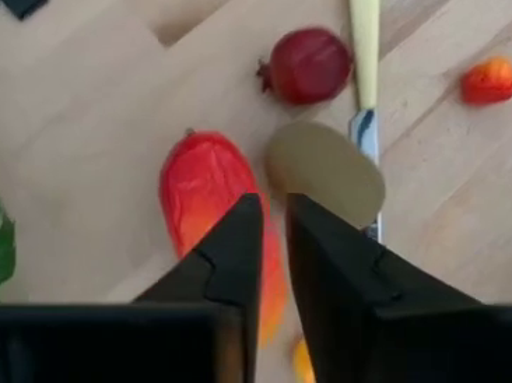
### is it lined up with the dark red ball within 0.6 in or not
No.

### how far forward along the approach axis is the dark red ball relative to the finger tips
Around 5.8 in forward.

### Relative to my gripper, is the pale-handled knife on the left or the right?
Right, as far as I can tell.

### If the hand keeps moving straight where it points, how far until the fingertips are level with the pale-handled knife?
Looks like 7.8 in.

